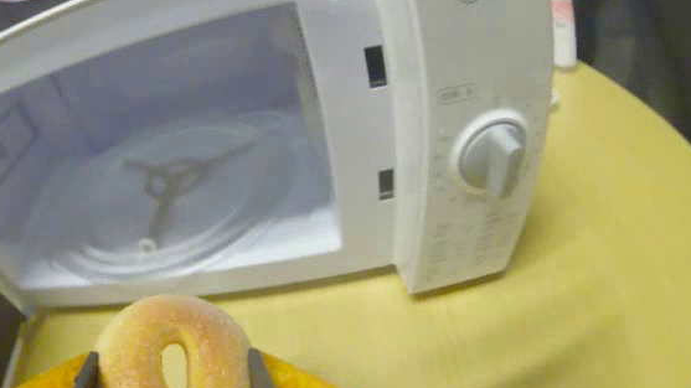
- point (x=232, y=285) depth value: 276 mm.
- point (x=292, y=326) z distance from camera: 271 mm.
- camera-nearest of point (x=37, y=133) and point (x=61, y=13): Point (x=61, y=13).
- point (x=386, y=382) camera depth: 233 mm.
- camera-to-point (x=267, y=198) distance: 313 mm.
- point (x=417, y=313) distance from lens: 277 mm.
- Euclidean distance point (x=417, y=313) to point (x=267, y=198): 155 mm.
- d(point (x=386, y=382), point (x=232, y=285)): 138 mm.
